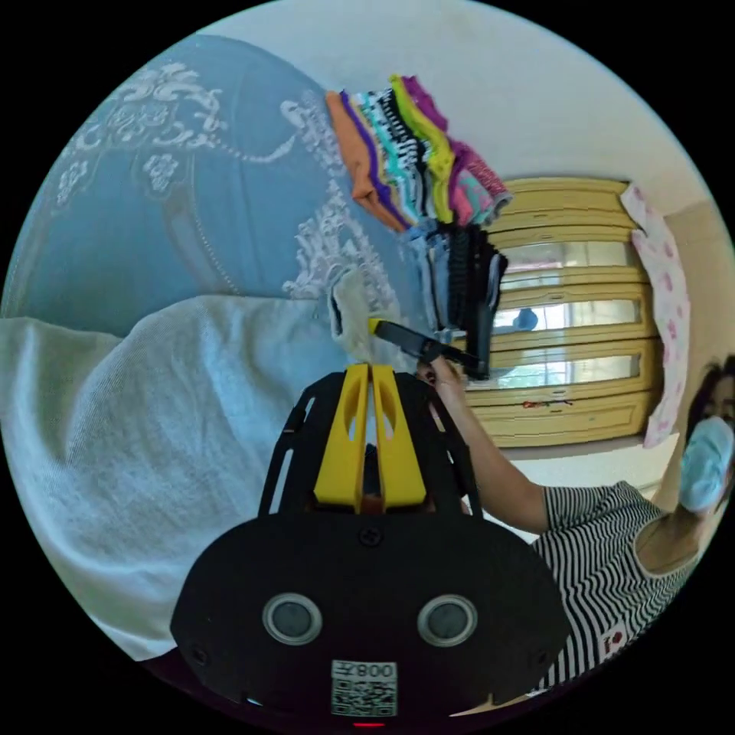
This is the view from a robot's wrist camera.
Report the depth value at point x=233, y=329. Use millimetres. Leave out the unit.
257
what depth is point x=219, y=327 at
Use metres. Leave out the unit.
0.240
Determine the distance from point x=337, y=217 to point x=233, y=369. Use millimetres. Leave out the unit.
509
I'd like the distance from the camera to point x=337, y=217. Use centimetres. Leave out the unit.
50.4
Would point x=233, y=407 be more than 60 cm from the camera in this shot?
no
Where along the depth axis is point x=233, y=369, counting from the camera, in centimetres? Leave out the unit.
25.4
